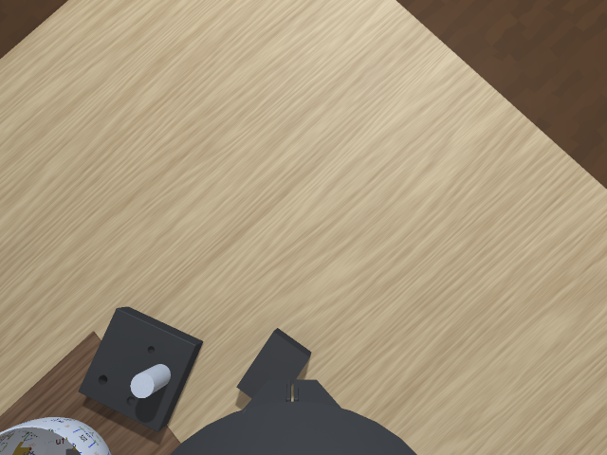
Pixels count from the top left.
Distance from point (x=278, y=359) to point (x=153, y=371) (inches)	3
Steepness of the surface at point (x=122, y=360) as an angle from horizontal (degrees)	0
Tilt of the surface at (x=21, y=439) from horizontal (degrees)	61
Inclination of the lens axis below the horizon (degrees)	81
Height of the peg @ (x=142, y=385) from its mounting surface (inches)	1
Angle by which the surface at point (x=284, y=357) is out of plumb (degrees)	90
